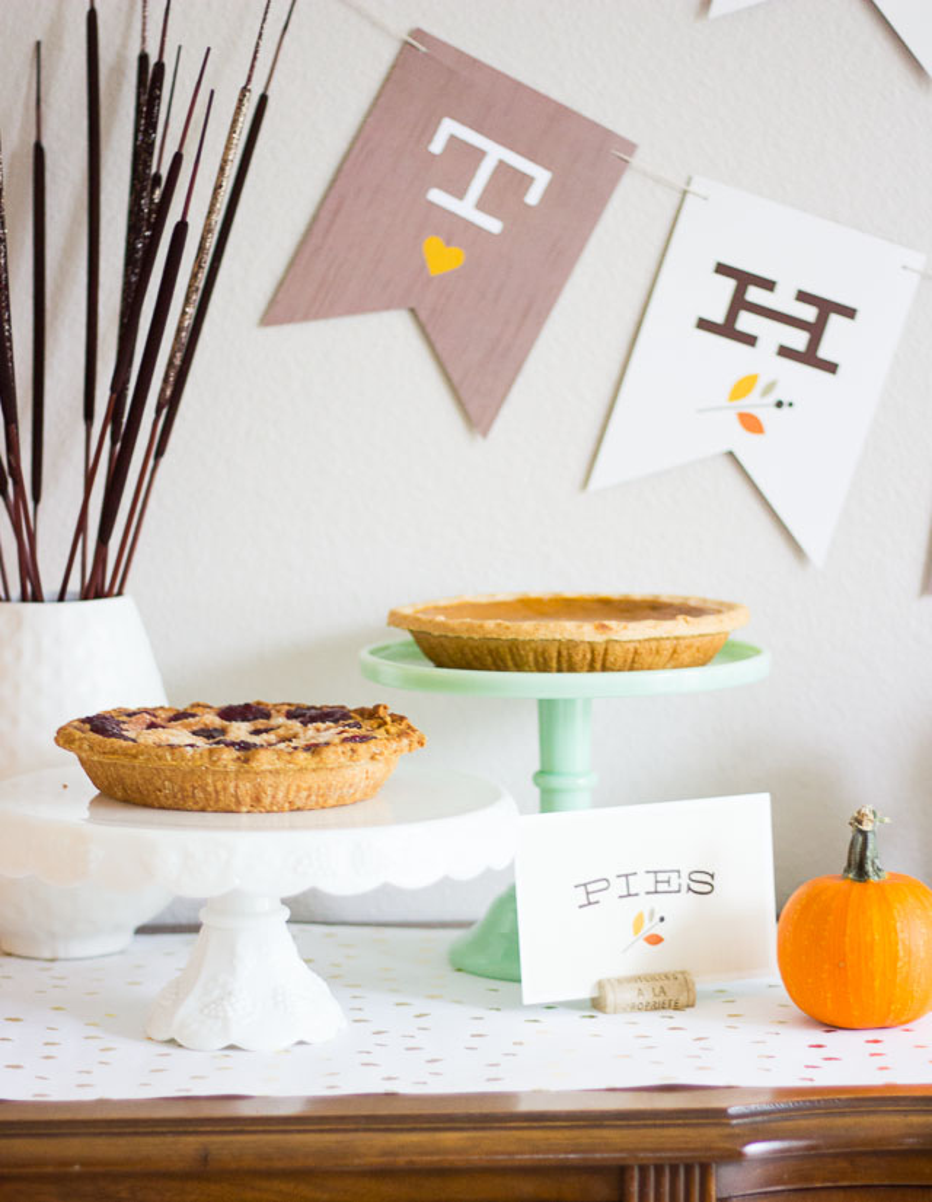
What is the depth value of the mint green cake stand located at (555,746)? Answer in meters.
Its depth is about 1.048 meters.
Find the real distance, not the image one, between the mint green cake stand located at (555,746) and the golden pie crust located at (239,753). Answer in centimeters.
About 20.2 centimeters apart.
